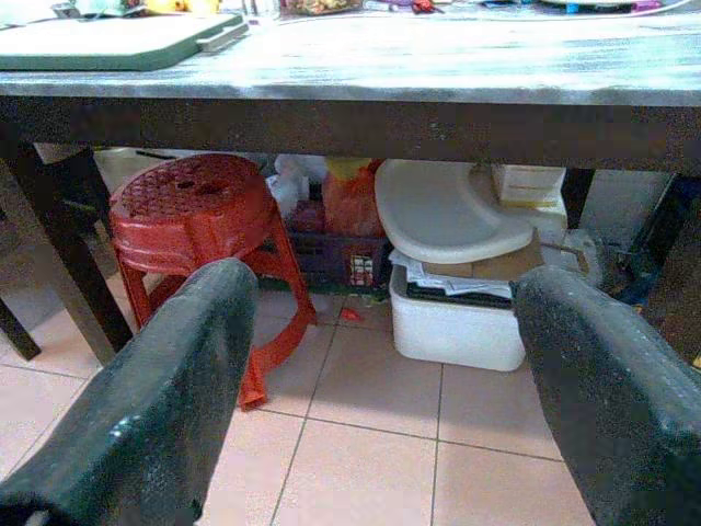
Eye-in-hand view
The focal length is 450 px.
Prompt: What depth would a depth sensor at the camera report for the spot at column 164, row 462? Roughly is fine.
Response: 6 cm or so.

Prompt: Tell me the distance from the viewpoint to the spot at column 354, row 235. Roughly is fine.
Response: 109 cm or so.

Prompt: For this photo, is the spot at column 622, row 133 or the spot at column 299, row 306 closer to the camera?
Response: The spot at column 622, row 133, by the look of it.

Prompt: the depth at the spot at column 279, row 72? Roughly is fine.
Response: Looks like 46 cm.

Prompt: Depth estimate for the spot at column 57, row 350, please. Roughly is fine.
Response: Estimated at 113 cm.

